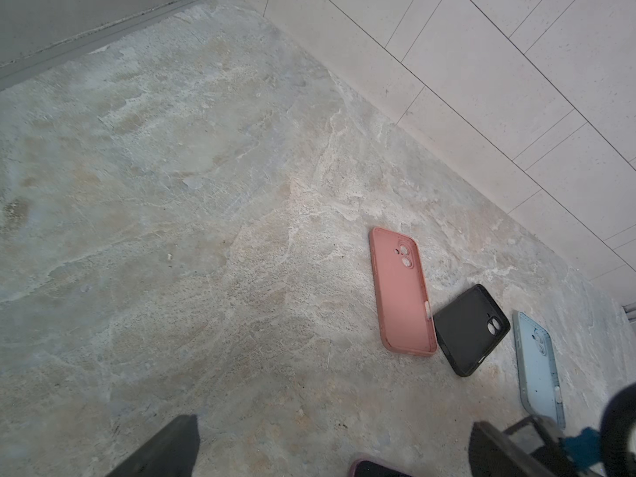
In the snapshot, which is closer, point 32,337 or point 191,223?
point 32,337

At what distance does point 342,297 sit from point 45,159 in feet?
0.879

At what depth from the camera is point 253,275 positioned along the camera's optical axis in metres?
0.270

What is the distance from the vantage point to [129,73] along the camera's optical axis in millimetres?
329

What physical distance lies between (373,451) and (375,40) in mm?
583

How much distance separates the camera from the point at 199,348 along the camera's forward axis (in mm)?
218

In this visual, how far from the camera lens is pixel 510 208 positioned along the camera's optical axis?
2.141 ft

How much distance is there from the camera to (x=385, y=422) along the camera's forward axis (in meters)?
0.253

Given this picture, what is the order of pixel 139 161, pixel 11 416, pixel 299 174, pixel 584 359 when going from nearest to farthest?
pixel 11 416 < pixel 139 161 < pixel 299 174 < pixel 584 359

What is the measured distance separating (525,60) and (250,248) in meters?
0.540

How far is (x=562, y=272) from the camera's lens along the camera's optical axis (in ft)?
2.055

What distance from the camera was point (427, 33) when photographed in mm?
510

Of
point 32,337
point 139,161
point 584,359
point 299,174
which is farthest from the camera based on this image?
point 584,359

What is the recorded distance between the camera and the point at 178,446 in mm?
79

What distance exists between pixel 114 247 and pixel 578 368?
2.183ft

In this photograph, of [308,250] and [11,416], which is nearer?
[11,416]

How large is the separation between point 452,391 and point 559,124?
1.675 feet

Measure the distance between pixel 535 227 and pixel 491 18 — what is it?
1.392 ft

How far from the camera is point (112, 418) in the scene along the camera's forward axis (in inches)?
6.97

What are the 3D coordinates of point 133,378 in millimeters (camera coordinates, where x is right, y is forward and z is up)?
(-119, 192, -85)

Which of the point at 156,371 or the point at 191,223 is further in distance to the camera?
the point at 191,223

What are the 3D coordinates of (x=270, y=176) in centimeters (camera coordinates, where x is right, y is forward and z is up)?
(-5.3, 34.6, 6.5)

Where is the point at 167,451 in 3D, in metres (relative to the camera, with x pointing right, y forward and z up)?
(-0.039, 0.075, -0.052)
